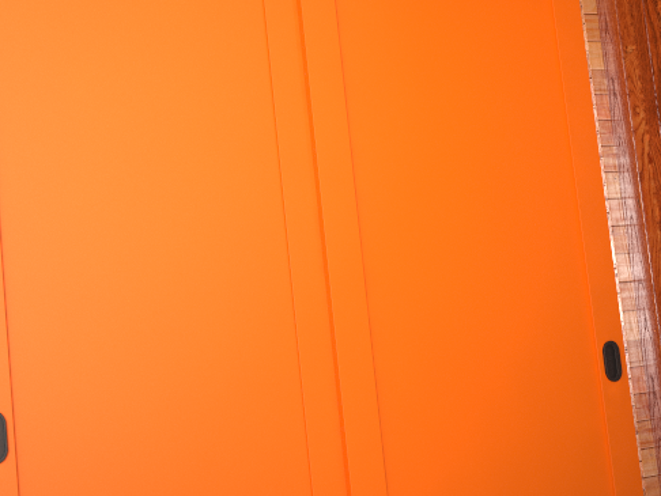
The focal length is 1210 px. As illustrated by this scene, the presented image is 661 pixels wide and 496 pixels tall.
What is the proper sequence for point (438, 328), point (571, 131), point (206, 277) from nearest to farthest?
point (206, 277), point (438, 328), point (571, 131)

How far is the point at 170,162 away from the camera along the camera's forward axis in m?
2.89

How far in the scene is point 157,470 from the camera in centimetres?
278

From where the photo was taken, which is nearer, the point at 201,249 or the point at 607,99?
the point at 201,249

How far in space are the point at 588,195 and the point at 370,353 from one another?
810 millimetres

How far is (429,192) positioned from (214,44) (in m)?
0.66

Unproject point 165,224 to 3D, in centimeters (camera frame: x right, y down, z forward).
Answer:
(-38, -5, 286)

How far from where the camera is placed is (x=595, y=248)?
3295 mm

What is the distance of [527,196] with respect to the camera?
3.24 metres

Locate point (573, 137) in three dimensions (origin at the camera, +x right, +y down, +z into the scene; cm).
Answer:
(68, -31, 331)

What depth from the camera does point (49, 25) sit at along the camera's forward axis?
9.24 feet

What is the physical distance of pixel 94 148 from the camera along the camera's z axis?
9.26 ft

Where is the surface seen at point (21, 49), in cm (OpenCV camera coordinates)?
(-69, -45, 278)

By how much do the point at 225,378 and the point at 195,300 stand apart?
195 mm

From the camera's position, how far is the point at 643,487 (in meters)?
3.26

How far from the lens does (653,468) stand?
3.27 meters

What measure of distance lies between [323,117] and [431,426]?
0.82m

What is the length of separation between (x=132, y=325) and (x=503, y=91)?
1189mm

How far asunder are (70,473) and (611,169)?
65.5 inches

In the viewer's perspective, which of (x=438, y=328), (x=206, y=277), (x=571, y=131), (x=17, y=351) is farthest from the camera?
(x=571, y=131)

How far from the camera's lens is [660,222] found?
3.20 meters

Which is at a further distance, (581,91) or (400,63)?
(581,91)

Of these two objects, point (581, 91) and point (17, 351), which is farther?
point (581, 91)
